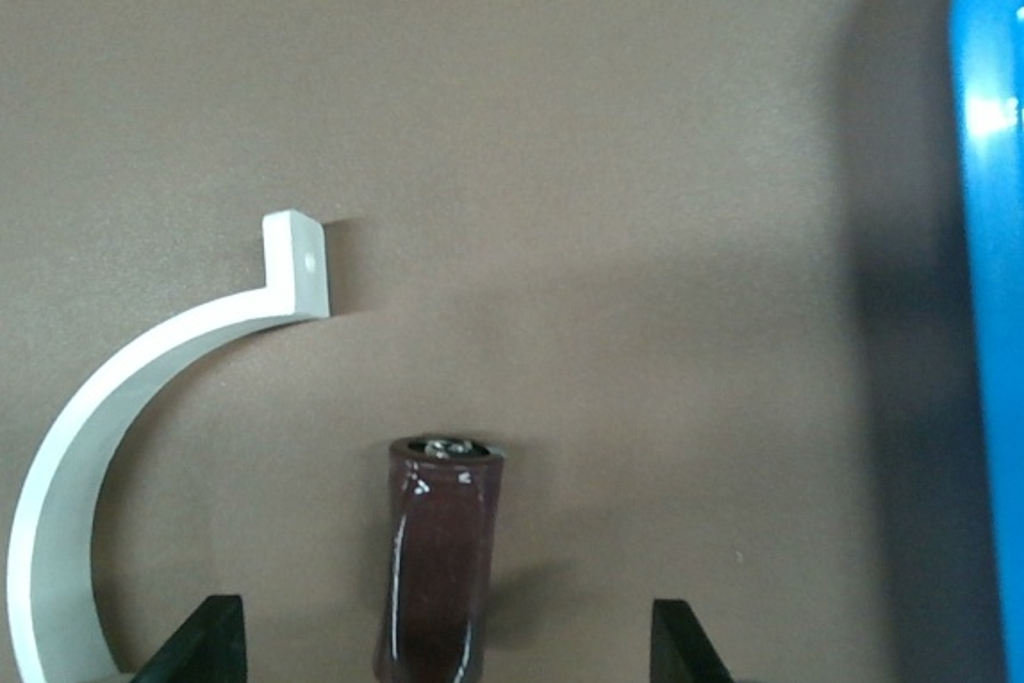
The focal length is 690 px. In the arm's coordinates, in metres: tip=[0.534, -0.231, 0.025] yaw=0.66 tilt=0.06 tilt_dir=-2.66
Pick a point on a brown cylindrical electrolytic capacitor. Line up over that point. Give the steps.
Brown cylindrical electrolytic capacitor: pixel (439, 566)
Spot straight below the gripper: (449, 627)
Offset right in the image ≈ -0.002 m
Offset up in the image ≈ 0.015 m
Image right, in the arm's axes = (cos(yaw), sin(yaw)) = (cos(0.66), sin(0.66)) = (0.790, 0.613)
Image up, in the arm's axes = (-sin(yaw), cos(yaw)) = (-0.613, 0.790)
Move = offset right · image right + offset up · image up = -0.002 · (0.790, 0.613) + 0.015 · (-0.613, 0.790) = (-0.011, 0.011) m
New position = tip + move = (0.534, -0.231) + (-0.011, 0.011) = (0.523, -0.220) m
Distance to move = √((-0.011)² + 0.011²) = 0.016 m
Lined up before moving (within 0.02 m)? 0.016 < 0.02, so yes
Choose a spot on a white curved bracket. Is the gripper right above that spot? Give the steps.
White curved bracket: pixel (65, 493)
Spot straight below the gripper: (449, 627)
Offset right in the image ≈ -0.102 m
Offset up in the image ≈ 0.031 m
Image right, in the arm's axes = (cos(yaw), sin(yaw)) = (cos(0.66), sin(0.66)) = (0.790, 0.613)
Image up, in the arm's axes = (-sin(yaw), cos(yaw)) = (-0.613, 0.790)
Move = offset right · image right + offset up · image up = -0.102 · (0.790, 0.613) + 0.031 · (-0.613, 0.790) = (-0.100, -0.038) m
New position = tip + move = (0.534, -0.231) + (-0.100, -0.038) = (0.434, -0.269) m
Distance to move = √((-0.100)² + (-0.038)²) = 0.107 m
Lined up (within 0.02 m)? 0.107 ≥ 0.02, so no
